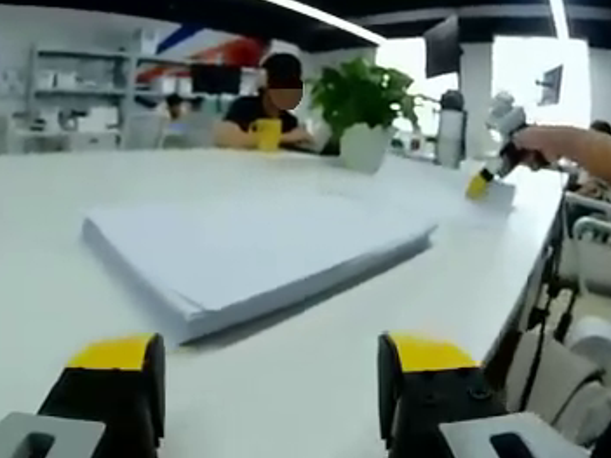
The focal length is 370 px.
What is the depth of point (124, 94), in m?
5.044
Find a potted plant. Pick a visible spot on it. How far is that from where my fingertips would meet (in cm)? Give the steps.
Where the fingertips would meet: pixel (258, 325), depth ≈ 12.4 cm
Potted plant: pixel (359, 96), depth ≈ 93.4 cm
Forward = object depth - fingertip depth = 93.4 - 12.4 = 81.0 cm
Right of the fingertips ≈ 25.0 cm
Down from the fingertips ≈ -27.9 cm
Straight-line distance = √(forward² + right² + down²) = √(81.0² + 25.0² + (-27.9)²) = 89.2 cm
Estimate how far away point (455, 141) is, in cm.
81.9
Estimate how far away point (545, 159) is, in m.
0.490
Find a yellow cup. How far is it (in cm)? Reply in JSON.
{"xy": [267, 127], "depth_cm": 136.9}
